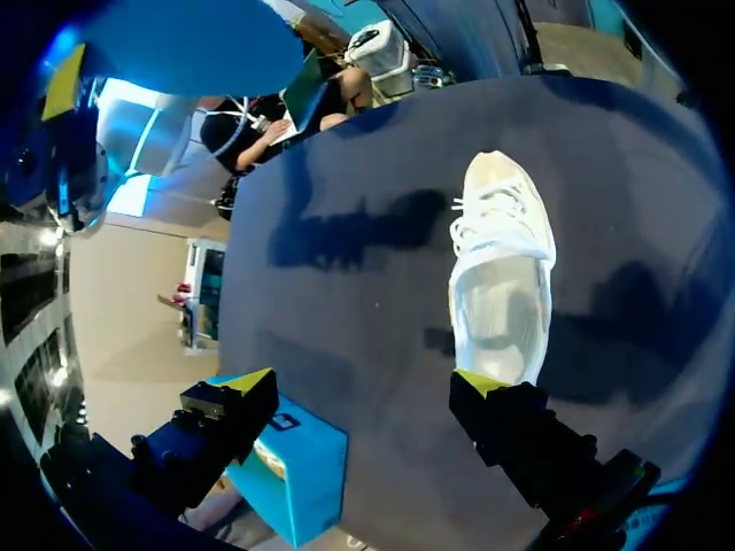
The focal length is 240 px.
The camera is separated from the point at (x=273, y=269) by 558 mm.
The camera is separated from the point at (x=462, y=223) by 200 mm.
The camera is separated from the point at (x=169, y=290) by 1622 mm.
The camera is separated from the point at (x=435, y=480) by 265 mm.
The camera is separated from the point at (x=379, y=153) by 396 mm.
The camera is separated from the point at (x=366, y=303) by 381 mm.
